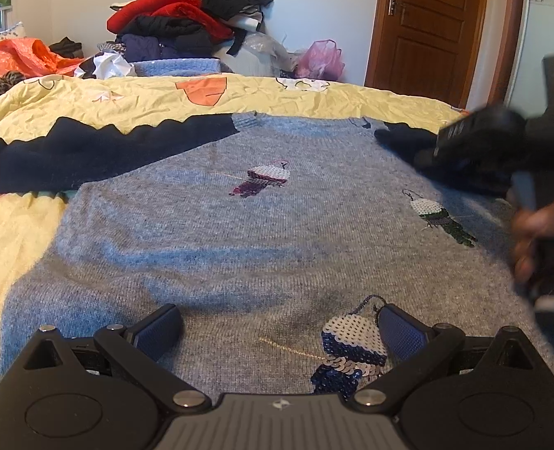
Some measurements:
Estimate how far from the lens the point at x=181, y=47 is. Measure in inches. It's about 51 in away.
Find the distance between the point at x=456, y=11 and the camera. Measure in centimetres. Somewhere near 163 cm.
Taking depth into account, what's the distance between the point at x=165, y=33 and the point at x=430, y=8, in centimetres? Roughly 185 cm.
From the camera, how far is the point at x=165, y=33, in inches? About 49 in from the camera.
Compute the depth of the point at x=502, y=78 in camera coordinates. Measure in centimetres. That's 98 cm.
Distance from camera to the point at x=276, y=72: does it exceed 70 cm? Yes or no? yes
